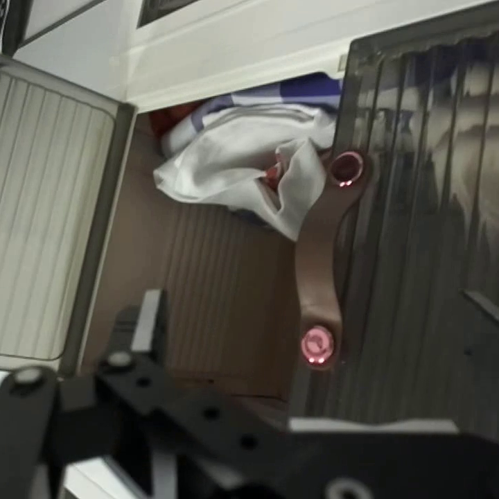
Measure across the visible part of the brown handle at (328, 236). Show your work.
Physical span ≈ 9.3 cm
Edges: (306, 361), (343, 153)
Span in the image = √((343 - 306)² + (361 - 153)²) = 211 px
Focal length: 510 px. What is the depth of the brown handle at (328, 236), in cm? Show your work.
Distance from the camera = focal length · physical span / span in the image = 510 · 9.3 / 211 = 22.5 cm
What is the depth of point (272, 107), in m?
0.340
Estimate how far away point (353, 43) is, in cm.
23.7
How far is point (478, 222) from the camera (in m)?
0.193
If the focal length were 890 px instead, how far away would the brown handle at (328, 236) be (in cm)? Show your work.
Distance from the camera = focal length · physical span / span in the image = 890 · 9.3 / 211 = 39.2 cm
